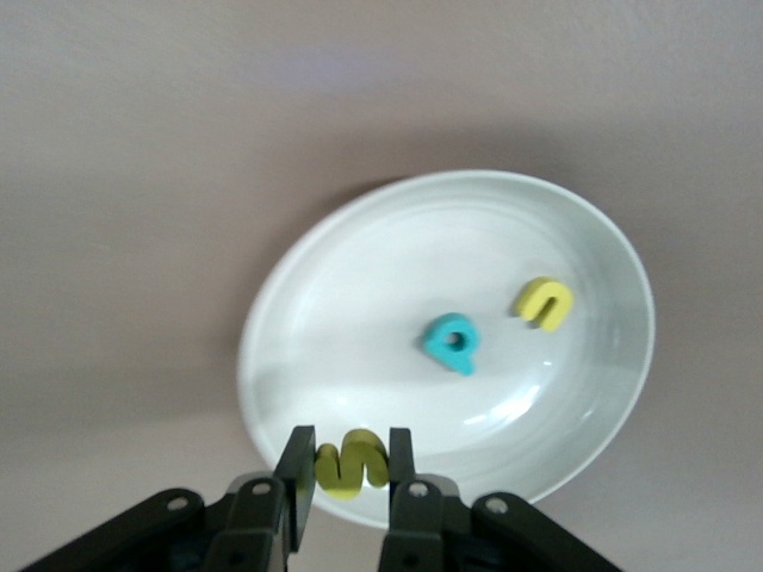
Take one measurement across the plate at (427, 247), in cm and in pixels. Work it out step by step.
Actual size ≈ 19.5 cm
Edge pixels: (258, 295), (647, 366)
Apparent size = √((647 − 258)² + (366 − 295)²) = 395 px
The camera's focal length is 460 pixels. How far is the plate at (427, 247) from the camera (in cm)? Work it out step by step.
Depth = focal length × actual size / apparent size = 460 × 19.5 / 395 = 22.7 cm
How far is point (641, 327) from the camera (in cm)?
22.9
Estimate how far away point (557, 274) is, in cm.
23.1
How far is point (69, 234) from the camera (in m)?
0.20
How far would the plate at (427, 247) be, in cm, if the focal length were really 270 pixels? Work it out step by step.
Depth = focal length × actual size / apparent size = 270 × 19.5 / 395 = 13.3 cm
